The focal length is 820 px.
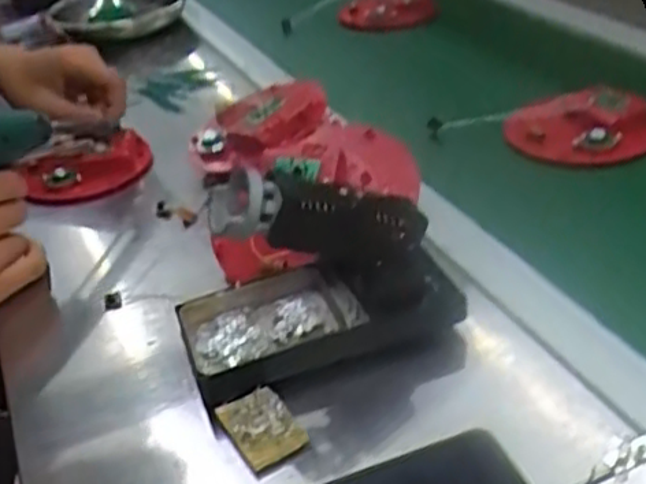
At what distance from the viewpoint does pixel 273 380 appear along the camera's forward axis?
0.473m

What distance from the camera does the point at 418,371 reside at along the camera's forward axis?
50.1 cm

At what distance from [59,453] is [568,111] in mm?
527

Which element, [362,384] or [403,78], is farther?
[403,78]

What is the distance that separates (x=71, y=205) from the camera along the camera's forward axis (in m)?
0.729

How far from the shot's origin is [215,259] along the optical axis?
1.934 ft

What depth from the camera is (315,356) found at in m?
0.480

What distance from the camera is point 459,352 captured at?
50.3 cm

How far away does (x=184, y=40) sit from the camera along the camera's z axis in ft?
3.725

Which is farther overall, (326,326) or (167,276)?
(167,276)

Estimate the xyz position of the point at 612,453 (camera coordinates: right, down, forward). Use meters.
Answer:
(0.146, 0.106, 0.417)

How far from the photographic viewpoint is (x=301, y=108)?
65.4 centimetres

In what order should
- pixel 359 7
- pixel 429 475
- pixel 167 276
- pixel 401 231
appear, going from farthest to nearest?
pixel 359 7 → pixel 167 276 → pixel 401 231 → pixel 429 475

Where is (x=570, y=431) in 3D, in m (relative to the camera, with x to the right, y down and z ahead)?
(0.130, 0.100, 0.434)

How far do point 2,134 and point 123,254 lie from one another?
155mm

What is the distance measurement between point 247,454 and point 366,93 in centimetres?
74.3

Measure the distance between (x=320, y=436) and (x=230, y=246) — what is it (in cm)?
15.0

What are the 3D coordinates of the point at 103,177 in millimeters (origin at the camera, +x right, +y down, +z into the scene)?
(-204, -60, 750)

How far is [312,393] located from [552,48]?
0.756 meters

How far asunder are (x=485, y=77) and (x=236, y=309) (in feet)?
2.344

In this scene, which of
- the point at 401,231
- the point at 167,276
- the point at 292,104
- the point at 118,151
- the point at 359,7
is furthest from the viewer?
the point at 359,7

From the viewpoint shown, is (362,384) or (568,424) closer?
(568,424)

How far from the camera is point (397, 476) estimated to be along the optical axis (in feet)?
1.328
